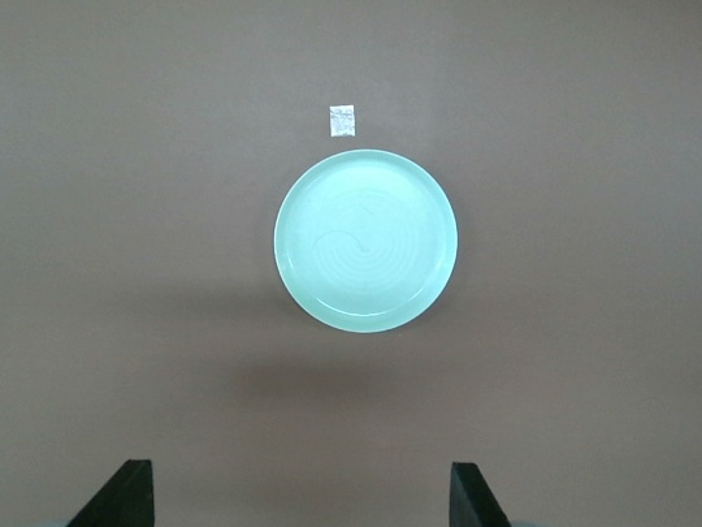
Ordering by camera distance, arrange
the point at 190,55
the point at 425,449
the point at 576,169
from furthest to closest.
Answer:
the point at 425,449 > the point at 576,169 > the point at 190,55

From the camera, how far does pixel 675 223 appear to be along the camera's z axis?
1.742ft

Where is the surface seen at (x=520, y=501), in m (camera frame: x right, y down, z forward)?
(0.193, 0.271, 0.565)

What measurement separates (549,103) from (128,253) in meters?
0.446

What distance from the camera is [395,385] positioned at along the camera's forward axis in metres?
0.539

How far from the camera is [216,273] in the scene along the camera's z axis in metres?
0.512

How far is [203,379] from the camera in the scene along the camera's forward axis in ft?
1.723

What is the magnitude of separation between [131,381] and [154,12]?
36.7 cm

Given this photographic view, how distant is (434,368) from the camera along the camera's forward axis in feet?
1.767

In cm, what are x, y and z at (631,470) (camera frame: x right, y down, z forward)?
(31.8, 23.5, 56.8)

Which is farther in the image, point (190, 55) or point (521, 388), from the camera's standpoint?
point (521, 388)

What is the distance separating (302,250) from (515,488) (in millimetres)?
360

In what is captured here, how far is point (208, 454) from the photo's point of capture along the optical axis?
1.760 ft

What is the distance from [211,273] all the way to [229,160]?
115mm

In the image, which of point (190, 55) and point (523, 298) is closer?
point (190, 55)

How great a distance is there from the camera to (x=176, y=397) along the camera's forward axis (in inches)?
20.72

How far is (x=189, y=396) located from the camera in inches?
20.74

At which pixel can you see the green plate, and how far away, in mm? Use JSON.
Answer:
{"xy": [364, 240], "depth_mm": 515}
